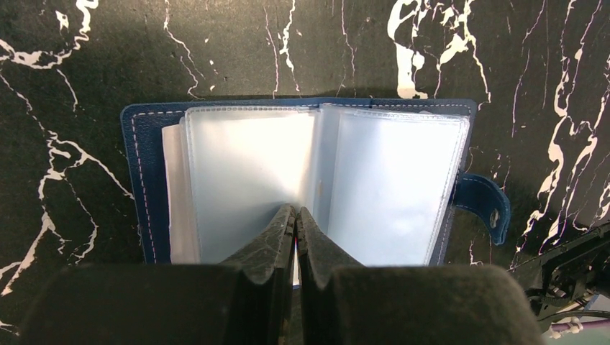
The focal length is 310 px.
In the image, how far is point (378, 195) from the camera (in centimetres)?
15.0

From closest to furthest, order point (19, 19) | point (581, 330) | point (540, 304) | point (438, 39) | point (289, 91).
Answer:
point (19, 19) < point (289, 91) < point (438, 39) < point (540, 304) < point (581, 330)

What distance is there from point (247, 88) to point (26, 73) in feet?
0.232

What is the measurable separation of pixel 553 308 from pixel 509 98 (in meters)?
0.275

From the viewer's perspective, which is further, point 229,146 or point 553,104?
point 553,104

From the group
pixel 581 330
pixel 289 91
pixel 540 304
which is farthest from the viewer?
pixel 581 330

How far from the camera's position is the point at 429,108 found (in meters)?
0.166

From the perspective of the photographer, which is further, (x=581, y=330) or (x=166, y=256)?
(x=581, y=330)

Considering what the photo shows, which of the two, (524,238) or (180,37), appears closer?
(180,37)

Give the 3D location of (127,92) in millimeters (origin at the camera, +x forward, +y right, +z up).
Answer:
(109, -60, 29)

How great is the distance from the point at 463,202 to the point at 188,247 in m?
0.148

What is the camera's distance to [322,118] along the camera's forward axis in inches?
5.49

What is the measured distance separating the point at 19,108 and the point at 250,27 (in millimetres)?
81

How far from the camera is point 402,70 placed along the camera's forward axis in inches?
5.95

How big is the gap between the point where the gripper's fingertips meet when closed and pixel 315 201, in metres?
0.012

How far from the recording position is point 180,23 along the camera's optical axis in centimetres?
10.8

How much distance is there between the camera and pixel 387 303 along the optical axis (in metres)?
0.031

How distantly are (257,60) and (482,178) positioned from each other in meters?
0.129

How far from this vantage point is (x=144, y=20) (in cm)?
10.3

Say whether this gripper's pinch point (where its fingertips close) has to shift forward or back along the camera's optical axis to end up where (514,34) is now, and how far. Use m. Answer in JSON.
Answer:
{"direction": "forward", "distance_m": 0.023}

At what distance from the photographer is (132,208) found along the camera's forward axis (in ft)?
0.405

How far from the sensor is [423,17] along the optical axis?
145 millimetres

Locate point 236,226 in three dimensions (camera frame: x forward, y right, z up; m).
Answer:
(0.139, -0.028, -0.023)

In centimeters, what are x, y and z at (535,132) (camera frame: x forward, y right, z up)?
(21.3, 16.4, 3.0)

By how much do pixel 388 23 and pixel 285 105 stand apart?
0.060 m

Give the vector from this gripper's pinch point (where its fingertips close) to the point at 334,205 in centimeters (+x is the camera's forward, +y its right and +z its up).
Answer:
(0.4, 2.0, 0.3)

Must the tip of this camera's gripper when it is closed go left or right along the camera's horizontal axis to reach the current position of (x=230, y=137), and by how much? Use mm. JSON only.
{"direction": "left", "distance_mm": 25}
